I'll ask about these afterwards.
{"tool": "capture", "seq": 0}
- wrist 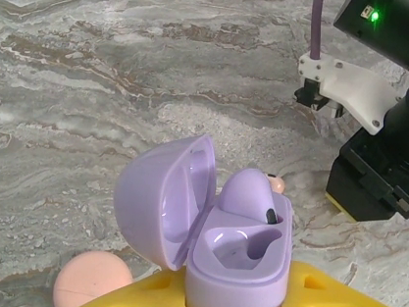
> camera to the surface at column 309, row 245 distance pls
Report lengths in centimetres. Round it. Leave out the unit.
32
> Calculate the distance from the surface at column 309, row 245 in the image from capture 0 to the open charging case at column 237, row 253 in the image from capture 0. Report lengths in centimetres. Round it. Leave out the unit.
26
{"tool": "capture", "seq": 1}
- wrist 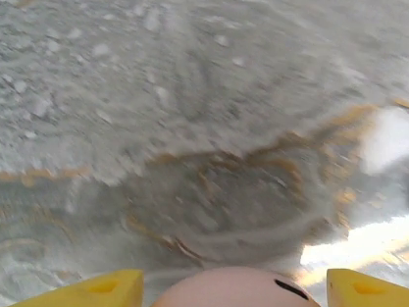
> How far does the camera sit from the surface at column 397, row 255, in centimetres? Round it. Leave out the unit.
11
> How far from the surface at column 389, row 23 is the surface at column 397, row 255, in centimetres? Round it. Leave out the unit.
7
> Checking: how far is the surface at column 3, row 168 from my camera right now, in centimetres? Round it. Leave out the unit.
11
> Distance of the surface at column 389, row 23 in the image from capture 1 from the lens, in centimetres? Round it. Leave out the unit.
9
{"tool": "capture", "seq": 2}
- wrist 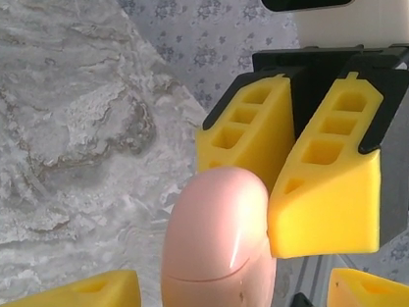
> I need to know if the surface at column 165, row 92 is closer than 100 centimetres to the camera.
yes
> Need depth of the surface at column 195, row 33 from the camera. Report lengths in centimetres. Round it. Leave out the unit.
71
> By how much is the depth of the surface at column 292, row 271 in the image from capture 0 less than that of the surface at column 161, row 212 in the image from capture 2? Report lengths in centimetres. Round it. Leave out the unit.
38
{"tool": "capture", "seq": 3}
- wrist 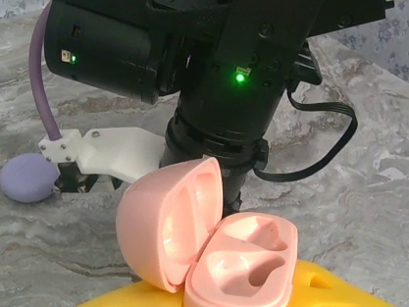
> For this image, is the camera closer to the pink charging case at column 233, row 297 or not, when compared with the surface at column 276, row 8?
yes
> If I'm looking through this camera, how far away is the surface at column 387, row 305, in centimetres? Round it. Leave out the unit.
7
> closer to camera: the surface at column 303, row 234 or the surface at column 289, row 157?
surface at column 303, row 234
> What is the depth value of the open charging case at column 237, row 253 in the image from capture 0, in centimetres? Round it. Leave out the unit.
8
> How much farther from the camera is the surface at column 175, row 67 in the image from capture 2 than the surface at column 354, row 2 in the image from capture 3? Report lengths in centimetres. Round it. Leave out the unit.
60
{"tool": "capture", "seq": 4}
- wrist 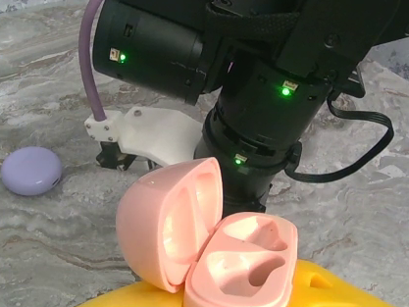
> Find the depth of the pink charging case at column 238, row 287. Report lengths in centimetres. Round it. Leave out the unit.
8
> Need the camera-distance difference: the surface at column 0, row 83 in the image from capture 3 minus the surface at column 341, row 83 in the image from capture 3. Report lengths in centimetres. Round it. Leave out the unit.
-13
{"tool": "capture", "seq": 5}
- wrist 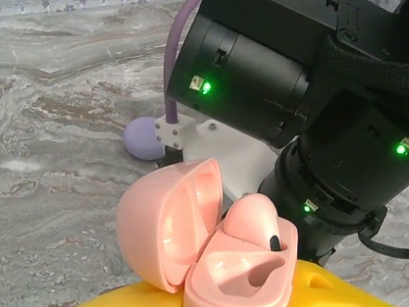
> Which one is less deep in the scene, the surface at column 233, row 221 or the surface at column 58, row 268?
surface at column 233, row 221
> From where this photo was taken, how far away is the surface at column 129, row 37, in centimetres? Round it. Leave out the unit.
52
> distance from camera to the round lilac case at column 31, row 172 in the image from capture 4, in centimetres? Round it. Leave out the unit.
34
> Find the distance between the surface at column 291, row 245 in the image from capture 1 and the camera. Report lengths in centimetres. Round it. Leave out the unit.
11
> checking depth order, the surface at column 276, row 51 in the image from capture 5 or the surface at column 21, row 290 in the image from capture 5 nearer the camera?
surface at column 276, row 51 in the image from capture 5
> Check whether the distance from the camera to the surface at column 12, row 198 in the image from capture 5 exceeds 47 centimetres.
no
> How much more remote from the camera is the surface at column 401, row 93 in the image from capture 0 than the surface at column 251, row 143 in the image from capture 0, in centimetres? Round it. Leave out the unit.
10
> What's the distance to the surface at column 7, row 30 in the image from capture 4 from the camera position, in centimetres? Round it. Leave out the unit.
51
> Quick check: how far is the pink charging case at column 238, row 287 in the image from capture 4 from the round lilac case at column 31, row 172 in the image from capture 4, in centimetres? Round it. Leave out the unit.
31
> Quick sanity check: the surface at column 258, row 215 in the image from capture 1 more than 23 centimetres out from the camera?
no
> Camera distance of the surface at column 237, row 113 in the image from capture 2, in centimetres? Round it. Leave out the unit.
15
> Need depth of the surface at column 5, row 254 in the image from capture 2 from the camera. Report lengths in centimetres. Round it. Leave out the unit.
31
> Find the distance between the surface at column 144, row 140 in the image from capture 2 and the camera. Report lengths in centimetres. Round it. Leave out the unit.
51
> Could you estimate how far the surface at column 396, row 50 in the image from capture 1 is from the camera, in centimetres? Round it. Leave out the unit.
10
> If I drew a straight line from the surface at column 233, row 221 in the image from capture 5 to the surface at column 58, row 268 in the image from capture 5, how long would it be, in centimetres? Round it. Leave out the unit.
25
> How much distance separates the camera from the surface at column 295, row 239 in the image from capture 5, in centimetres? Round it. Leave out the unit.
9
